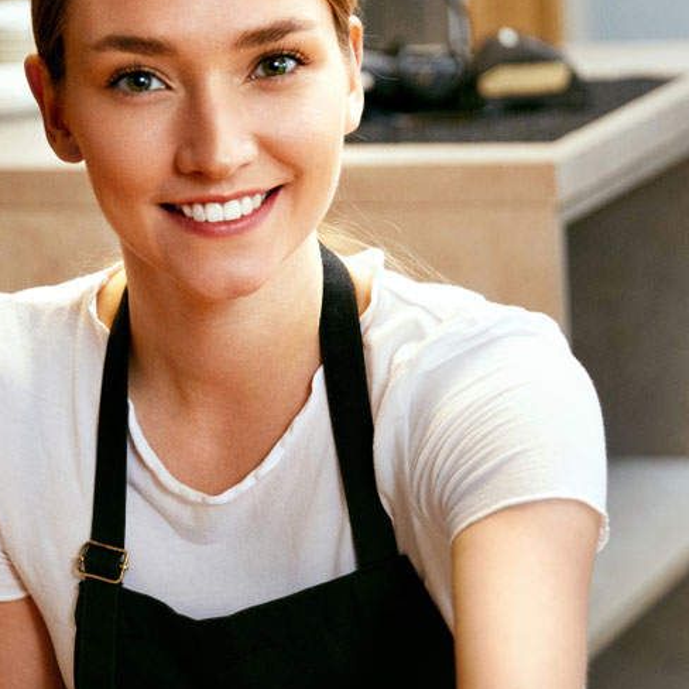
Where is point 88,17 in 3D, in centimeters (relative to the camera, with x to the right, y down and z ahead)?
(-16, -20, 127)

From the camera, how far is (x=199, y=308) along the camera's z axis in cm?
137

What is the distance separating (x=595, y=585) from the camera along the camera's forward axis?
2228mm

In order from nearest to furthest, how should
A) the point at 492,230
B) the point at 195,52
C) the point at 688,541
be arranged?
the point at 195,52 < the point at 492,230 < the point at 688,541

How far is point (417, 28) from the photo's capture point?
3.19 m

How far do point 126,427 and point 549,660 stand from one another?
0.43m

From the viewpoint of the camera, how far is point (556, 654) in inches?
42.6

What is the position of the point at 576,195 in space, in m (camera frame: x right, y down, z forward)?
(0.22, -0.14, 1.99)

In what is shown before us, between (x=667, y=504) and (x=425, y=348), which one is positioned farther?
(x=667, y=504)

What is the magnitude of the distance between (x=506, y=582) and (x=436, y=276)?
54cm

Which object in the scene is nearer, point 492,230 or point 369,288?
point 369,288

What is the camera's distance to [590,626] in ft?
7.09

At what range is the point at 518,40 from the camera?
2245mm

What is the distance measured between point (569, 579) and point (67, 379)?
44 cm

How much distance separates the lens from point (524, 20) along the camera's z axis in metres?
3.51

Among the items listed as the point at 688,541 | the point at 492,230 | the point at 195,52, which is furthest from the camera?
the point at 688,541

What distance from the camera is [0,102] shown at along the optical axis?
238 cm

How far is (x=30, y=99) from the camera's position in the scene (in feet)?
7.87

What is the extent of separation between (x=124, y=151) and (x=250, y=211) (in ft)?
0.28

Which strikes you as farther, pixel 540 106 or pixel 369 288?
pixel 540 106

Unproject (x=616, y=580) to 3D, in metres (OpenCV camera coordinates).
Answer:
(0.29, 0.26, 2.25)

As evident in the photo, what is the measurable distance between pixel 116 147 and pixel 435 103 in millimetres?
966

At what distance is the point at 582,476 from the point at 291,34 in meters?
0.31
